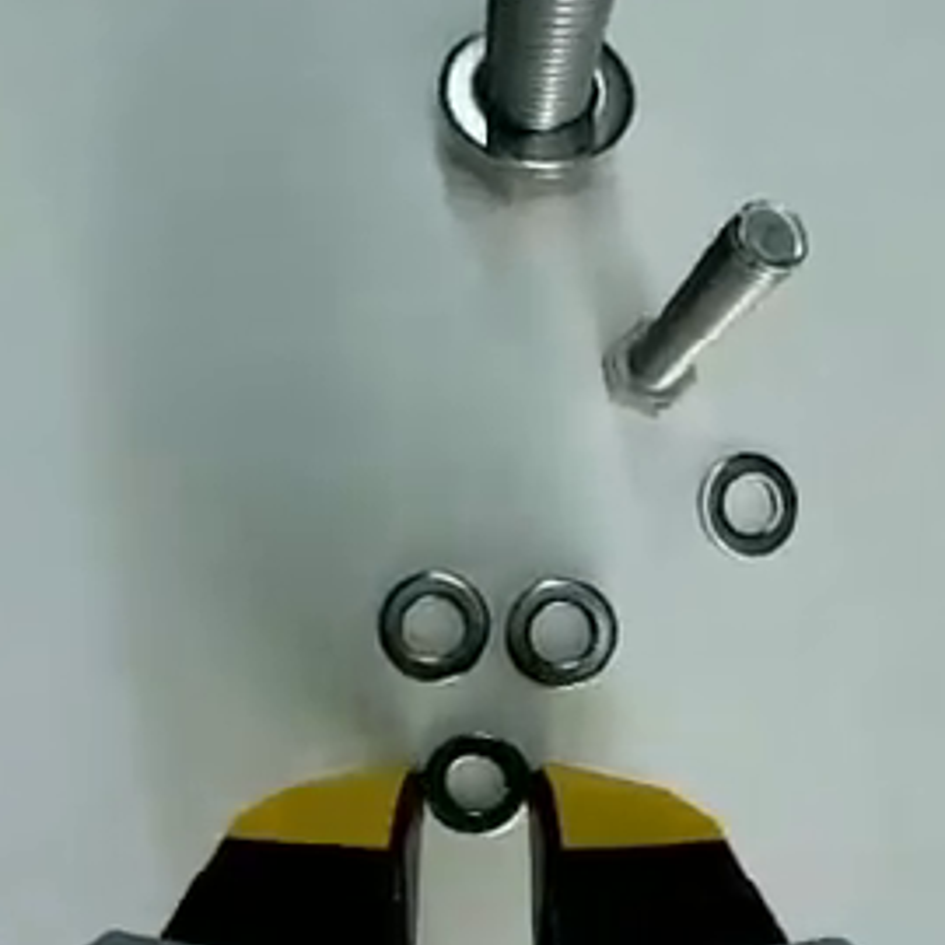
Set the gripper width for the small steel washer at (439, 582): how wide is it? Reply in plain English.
2.0 centimeters wide.
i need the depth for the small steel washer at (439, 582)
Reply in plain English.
I'd estimate 13.1 centimeters.
